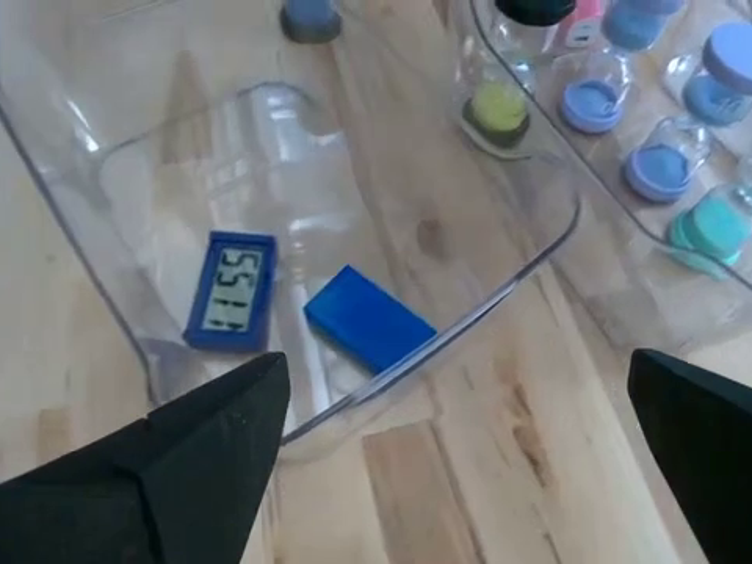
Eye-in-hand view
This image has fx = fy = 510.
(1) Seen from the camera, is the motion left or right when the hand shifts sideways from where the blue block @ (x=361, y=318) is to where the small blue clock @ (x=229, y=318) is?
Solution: Left
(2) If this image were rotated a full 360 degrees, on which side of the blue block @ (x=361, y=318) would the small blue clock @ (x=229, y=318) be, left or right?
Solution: Left
